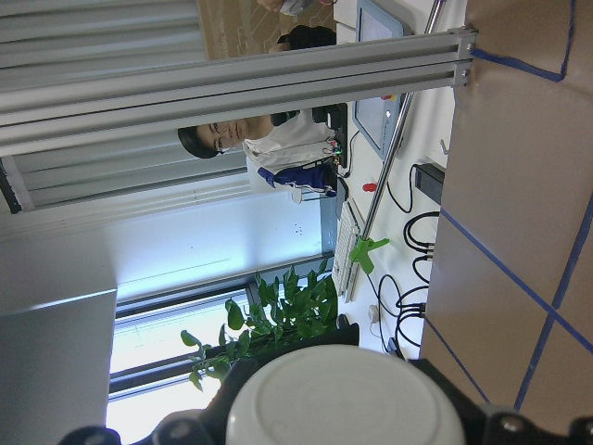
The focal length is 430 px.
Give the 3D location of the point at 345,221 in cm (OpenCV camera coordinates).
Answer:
(14.2, -0.4, 130.7)

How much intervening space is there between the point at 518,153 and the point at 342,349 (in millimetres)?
447

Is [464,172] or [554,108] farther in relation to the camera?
[464,172]

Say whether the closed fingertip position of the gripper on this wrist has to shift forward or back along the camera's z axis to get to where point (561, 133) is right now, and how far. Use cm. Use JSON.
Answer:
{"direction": "forward", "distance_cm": 27.0}

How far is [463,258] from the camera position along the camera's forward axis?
25.45 inches

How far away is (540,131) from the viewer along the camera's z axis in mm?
456

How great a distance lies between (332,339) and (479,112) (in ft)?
2.161

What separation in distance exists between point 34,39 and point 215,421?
3491mm

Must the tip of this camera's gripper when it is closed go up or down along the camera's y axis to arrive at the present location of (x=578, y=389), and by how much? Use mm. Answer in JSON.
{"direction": "down", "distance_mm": 129}

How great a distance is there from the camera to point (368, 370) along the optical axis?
0.416ft

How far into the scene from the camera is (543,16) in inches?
16.59

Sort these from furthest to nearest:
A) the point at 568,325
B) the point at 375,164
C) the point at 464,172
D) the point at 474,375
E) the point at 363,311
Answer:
the point at 363,311, the point at 375,164, the point at 474,375, the point at 464,172, the point at 568,325

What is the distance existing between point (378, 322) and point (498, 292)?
0.732 meters

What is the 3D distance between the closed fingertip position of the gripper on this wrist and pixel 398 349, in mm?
1020

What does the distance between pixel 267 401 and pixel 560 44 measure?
44.9cm

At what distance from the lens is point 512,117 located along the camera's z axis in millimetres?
490

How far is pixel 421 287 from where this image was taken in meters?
0.818

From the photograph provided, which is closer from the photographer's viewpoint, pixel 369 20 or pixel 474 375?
pixel 474 375

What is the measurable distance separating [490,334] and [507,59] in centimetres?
37.3

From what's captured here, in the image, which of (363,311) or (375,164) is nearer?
(375,164)

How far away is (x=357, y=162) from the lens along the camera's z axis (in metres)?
1.196

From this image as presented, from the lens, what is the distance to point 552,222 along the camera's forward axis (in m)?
0.465

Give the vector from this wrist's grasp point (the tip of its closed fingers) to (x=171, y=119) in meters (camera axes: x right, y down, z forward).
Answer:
(-0.146, -0.167, 0.297)

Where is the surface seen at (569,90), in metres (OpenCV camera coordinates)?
(0.260, -0.127, 0.411)

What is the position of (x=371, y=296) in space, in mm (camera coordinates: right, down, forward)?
(221, 224, 1312)

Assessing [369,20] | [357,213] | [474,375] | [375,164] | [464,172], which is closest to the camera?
[464,172]

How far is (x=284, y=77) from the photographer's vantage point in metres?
0.477
